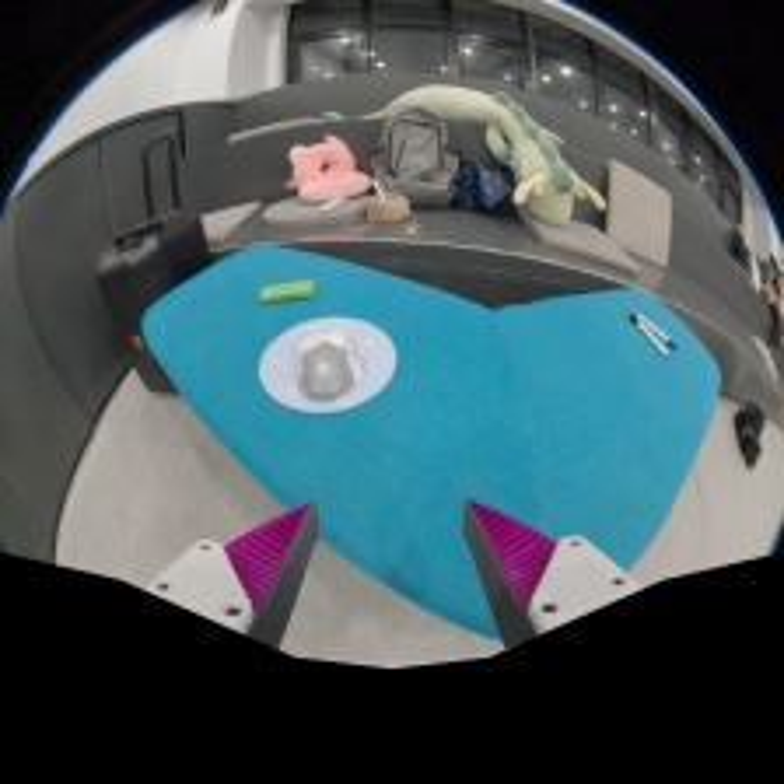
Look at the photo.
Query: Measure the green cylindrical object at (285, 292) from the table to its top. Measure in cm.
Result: 2.2 centimeters
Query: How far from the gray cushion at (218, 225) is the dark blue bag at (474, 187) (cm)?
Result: 99.2 centimeters
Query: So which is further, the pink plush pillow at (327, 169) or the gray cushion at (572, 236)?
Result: the pink plush pillow
